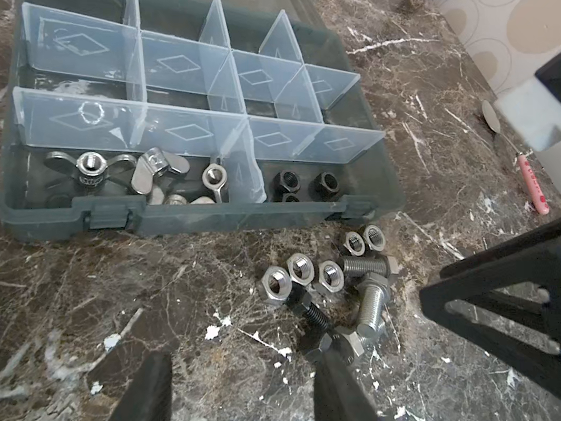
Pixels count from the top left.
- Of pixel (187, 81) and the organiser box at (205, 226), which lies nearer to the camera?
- the organiser box at (205, 226)
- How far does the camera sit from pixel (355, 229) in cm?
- approx. 34.7 centimetres
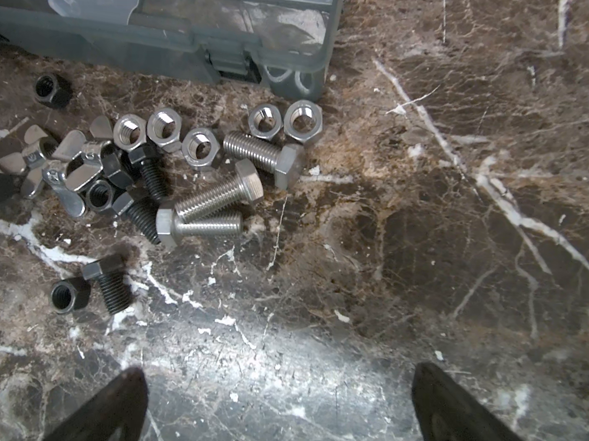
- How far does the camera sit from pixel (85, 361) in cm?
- approx. 18.8 centimetres
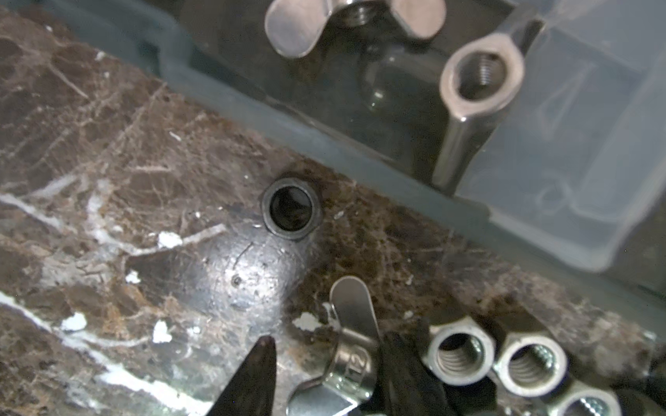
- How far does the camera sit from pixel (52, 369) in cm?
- approx. 11.9 centimetres
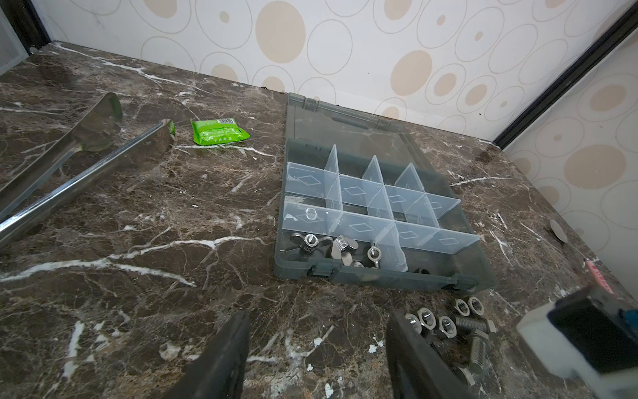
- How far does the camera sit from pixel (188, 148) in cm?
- approx. 34.4 centimetres
